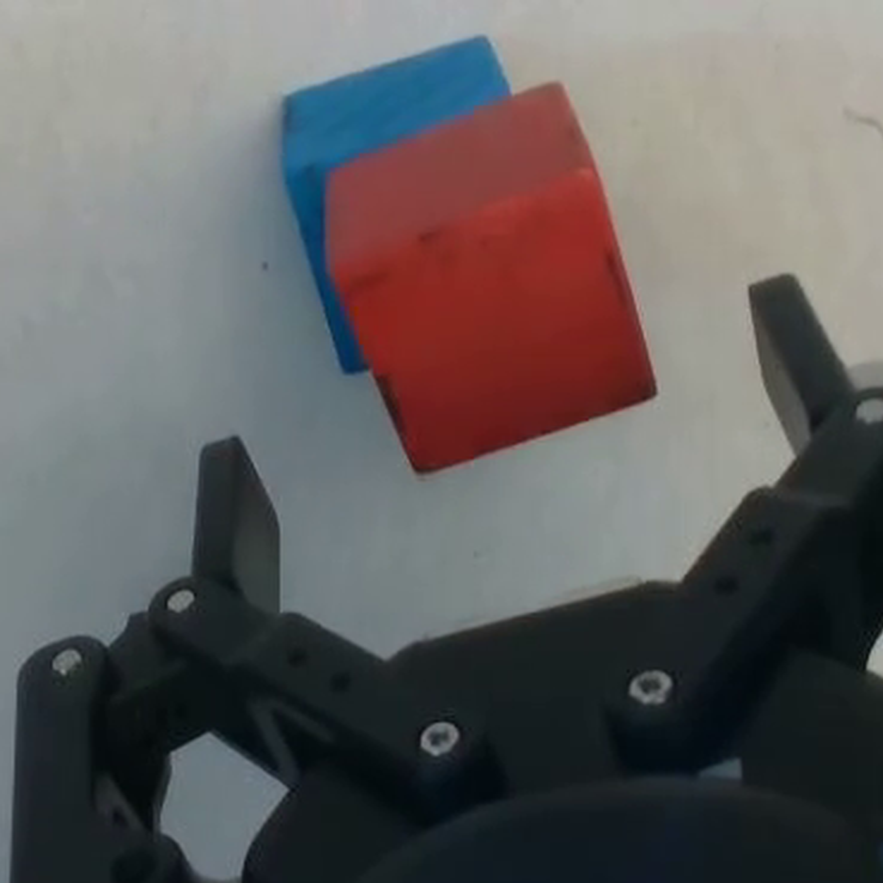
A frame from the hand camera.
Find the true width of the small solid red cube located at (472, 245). ~0.047 meters.
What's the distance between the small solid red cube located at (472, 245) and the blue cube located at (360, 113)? ~0.079 meters.
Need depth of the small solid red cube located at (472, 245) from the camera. ~0.248 meters.
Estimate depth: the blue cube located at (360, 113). ~0.311 meters.
